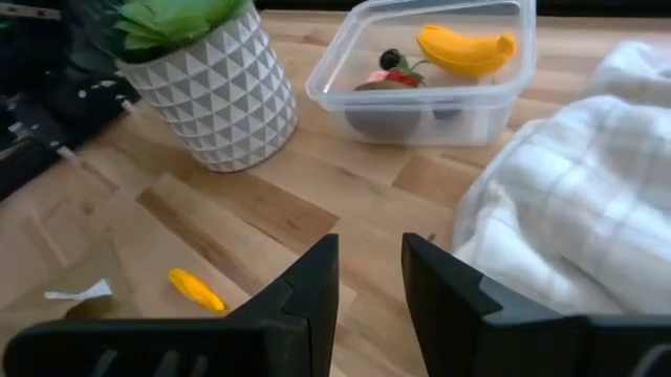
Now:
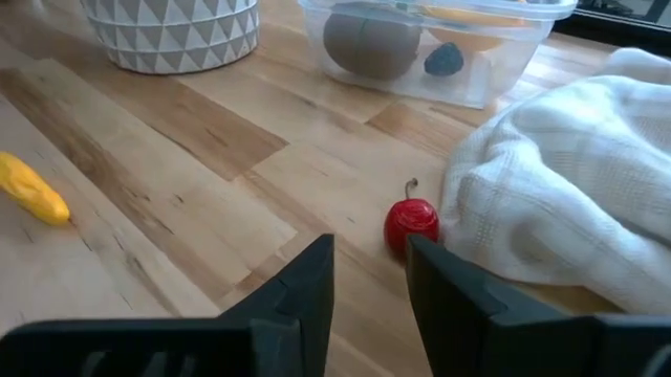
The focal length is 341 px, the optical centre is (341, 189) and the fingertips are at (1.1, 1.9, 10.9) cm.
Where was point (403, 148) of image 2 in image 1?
[423, 204]
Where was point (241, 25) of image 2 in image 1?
[283, 117]
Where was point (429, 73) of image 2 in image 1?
[438, 120]
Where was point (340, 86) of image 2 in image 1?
[368, 147]
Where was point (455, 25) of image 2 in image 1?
[444, 102]
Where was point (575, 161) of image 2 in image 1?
[539, 220]
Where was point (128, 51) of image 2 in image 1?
[213, 163]
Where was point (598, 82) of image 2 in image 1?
[579, 108]
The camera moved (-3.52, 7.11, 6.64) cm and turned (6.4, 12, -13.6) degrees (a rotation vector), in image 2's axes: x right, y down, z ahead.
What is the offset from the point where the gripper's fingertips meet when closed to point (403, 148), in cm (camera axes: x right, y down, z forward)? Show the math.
Same point in image 1: (423, 204)
Lens distortion: small
Without the rotation = (423, 204) rotated by (-6.4, -12, 13.6) degrees = (341, 252)
Parallax in y = 252 - 148 = 104 px
Pixels from centre = 252 - 189 = 63 px
Depth = (focal length × move down - pixels from centre × move ahead) / parallax = (341 × 7.11 - 63 × 6.64) / 104 = (2424.51 - 418.32) / 104 = 2006.19 / 104 = 19.3 cm
Right of the camera = (x - centre x) × depth / focal length = (403 - 341) × 19.3 / 341 = 3.5 cm
Down from the camera = (y - centre y) × depth / focal length = (148 - 189) × 19.3 / 341 = -2.3 cm
Offset = (right, down, depth) - fingertips = (3.5, -2.3, 19.3) - (1.1, 1.9, 10.9) = (2.4, -4.2, 8.4) cm
Would the fingertips close on that exact spot? no
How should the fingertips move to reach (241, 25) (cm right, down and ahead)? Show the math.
Same point in image 1: (283, 117)
Lens distortion: small
Without the rotation = (283, 117) rotated by (-6.4, -12, 13.6) degrees = (223, 132)
Parallax in y = 132 - 25 = 107 px
Pixels from centre = 132 - 189 = -57 px
Depth = (focal length × move down - pixels from centre × move ahead) / parallax = (341 × 7.11 - (-57) × 6.64) / 107 = (2424.51 - (-378.48)) / 107 = 2802.99 / 107 = 26.2 cm
Right of the camera ≈ -7.8 cm
Down from the camera ≈ -12.7 cm
Offset = (right, down, depth) - fingertips = (-7.8, -12.7, 26.2) - (1.1, 1.9, 10.9) = (-8.9, -14.6, 15.3) cm
Would the fingertips close on that exact spot? no
